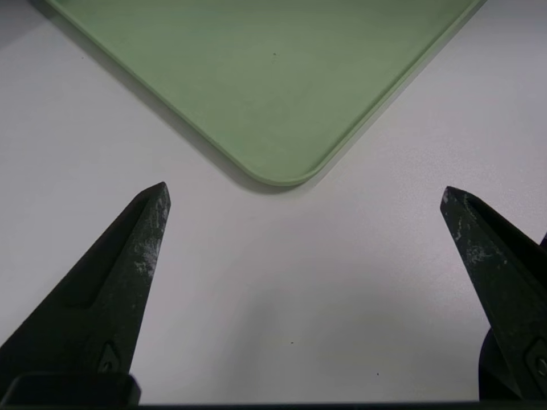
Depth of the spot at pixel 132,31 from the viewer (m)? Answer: ~0.272m
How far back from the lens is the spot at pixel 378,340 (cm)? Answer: ~21.2cm
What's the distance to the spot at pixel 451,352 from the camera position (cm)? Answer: ~21.2cm
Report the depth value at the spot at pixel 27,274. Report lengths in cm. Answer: ~21.0cm
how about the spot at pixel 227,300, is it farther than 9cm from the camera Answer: yes
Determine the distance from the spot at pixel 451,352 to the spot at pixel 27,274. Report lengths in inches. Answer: ~9.8in
